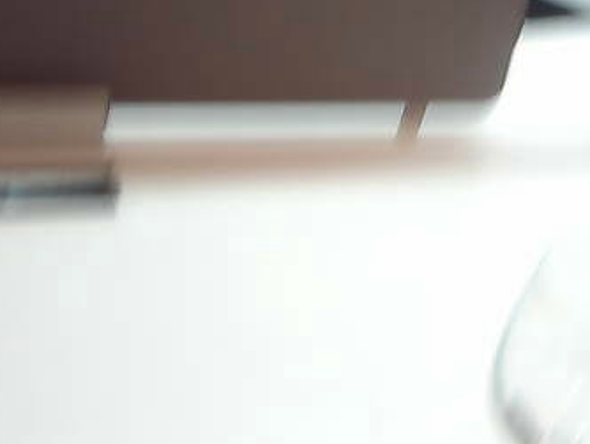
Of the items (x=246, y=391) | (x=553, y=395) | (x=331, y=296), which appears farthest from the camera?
(x=331, y=296)

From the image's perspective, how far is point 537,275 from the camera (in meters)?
0.30

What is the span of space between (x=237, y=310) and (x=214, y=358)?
0.05 m

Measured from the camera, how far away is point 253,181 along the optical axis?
72.1 cm

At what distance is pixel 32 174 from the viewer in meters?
0.69

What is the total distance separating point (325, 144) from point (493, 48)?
205 millimetres

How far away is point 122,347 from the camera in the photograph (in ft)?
1.72

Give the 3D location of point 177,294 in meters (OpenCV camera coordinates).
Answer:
(-0.081, 0.051, 0.575)

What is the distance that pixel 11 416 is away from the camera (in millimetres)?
470

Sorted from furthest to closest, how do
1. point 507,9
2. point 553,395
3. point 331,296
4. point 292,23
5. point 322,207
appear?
point 507,9 > point 292,23 > point 322,207 > point 331,296 > point 553,395

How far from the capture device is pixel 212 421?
0.48 m

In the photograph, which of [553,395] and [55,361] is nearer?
[553,395]

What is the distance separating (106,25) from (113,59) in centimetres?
3.1

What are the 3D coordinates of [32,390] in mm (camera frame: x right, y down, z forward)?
(-151, 97, 488)

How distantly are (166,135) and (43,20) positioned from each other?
153mm

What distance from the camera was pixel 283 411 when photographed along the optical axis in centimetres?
48.7

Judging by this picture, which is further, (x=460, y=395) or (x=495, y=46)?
(x=495, y=46)

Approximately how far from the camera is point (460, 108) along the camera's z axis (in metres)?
0.85

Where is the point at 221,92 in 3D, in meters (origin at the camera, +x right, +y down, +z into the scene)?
(-0.068, -0.121, 0.763)

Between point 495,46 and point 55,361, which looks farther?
point 495,46

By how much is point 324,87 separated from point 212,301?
0.30 meters

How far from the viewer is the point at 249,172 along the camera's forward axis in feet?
2.41

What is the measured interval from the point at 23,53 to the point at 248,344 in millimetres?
330
